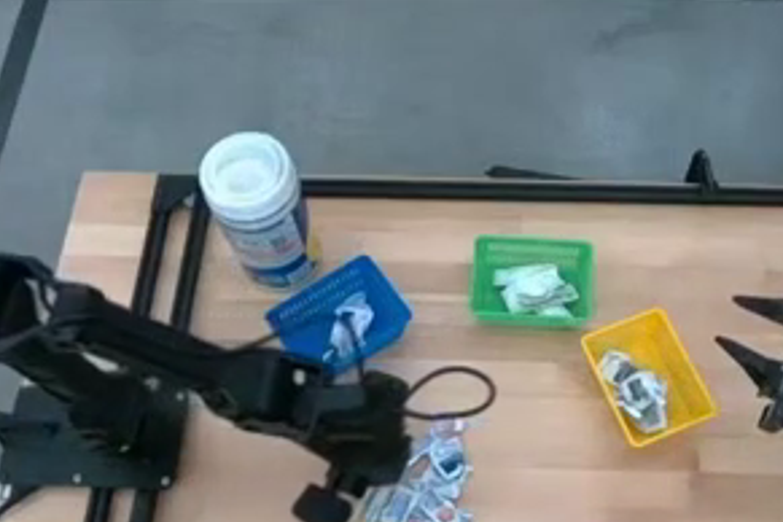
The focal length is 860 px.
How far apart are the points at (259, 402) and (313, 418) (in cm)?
5.8
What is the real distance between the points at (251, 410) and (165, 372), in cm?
8.3
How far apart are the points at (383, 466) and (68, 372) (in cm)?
31.8
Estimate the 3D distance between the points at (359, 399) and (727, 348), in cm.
39.3
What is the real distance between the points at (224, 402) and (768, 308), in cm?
56.5
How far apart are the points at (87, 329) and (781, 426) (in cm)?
65.0
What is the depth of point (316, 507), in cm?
92.7
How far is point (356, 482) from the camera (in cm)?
94.9
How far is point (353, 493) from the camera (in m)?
0.949
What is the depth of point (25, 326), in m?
0.739
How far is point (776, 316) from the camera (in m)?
0.935
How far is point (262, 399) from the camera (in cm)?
79.5
